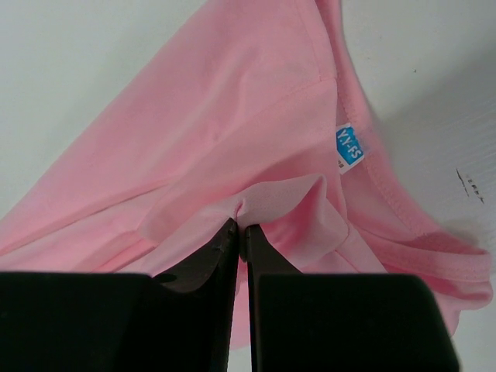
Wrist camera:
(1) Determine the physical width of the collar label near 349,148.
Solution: 0.014 metres
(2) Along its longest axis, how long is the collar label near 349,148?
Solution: 0.025 metres
